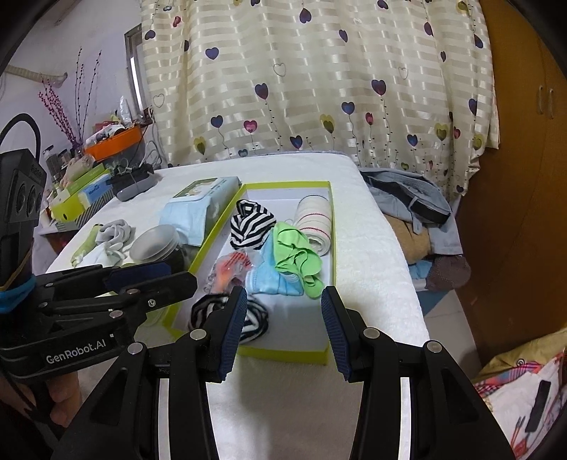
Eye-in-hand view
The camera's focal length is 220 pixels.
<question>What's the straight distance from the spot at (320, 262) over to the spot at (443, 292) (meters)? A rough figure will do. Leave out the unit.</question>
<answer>0.77</answer>
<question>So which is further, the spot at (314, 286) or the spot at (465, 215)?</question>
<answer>spot at (465, 215)</answer>
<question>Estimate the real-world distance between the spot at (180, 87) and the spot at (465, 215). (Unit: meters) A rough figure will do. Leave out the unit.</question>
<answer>1.28</answer>
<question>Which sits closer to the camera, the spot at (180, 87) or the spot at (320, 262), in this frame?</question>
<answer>spot at (320, 262)</answer>
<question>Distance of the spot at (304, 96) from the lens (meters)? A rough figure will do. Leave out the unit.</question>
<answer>0.63</answer>
